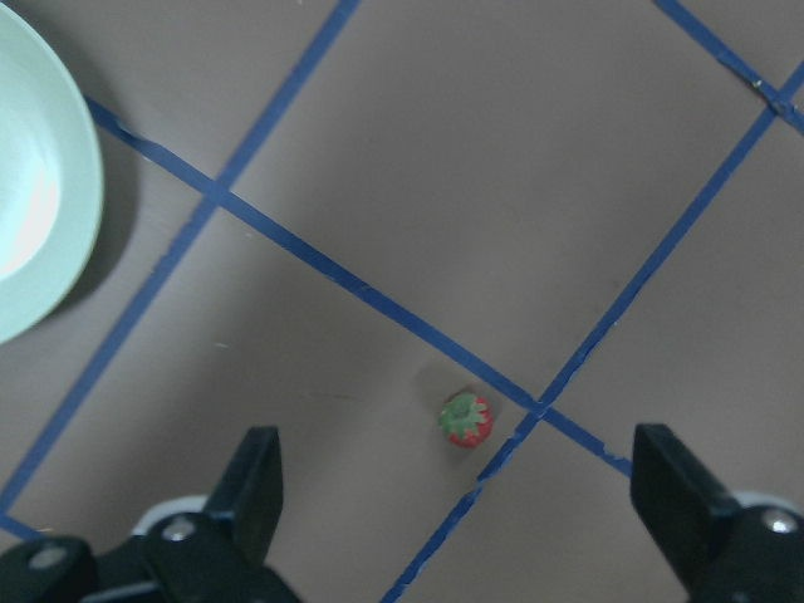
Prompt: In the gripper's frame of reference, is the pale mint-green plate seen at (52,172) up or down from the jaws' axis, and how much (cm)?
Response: 7 up

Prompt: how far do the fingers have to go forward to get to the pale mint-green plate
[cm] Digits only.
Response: 17

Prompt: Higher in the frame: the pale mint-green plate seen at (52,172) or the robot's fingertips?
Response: the pale mint-green plate seen at (52,172)

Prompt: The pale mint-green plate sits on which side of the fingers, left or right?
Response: left

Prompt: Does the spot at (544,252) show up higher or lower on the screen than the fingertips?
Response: higher

